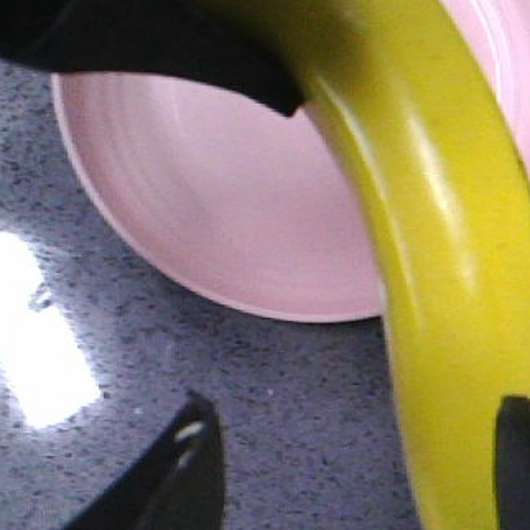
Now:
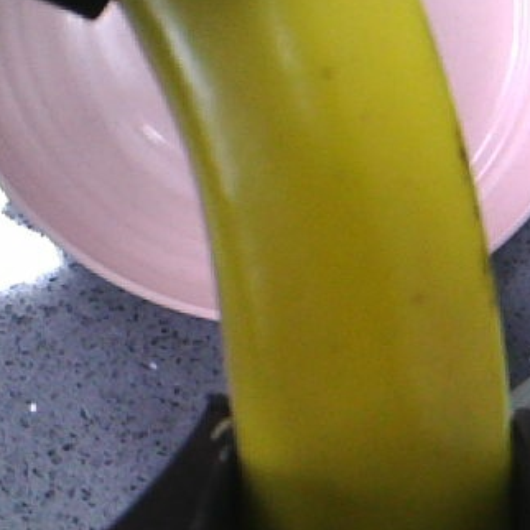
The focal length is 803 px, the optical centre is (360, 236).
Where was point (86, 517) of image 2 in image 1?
hidden
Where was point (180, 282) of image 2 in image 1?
[253, 295]
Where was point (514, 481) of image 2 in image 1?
on the gripper
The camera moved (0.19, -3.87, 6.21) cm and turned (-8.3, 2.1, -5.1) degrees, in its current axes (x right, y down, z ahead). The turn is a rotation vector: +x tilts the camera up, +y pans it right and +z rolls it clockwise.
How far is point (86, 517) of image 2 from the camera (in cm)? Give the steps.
In image 1: hidden, so can't triangulate
Depth by eye ≈ 24.7 cm
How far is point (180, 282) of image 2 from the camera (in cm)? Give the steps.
In image 1: (253, 295)
Lens distortion: small
Corrected for the turn = (253, 295) rotated by (8.3, -2.1, 5.1) degrees = (223, 167)
Shift in y = 167 − 282 = -115 px
Pixels from centre = 167 − 236 = -69 px
Depth = (focal length × move down − pixels from centre × move ahead) ÷ shift = (803 × (-3.87) − (-69) × 6.21) ÷ (-115) = (-3107.61 − (-428.49)) ÷ (-115) = -2679.12 ÷ (-115) = 23.3 cm
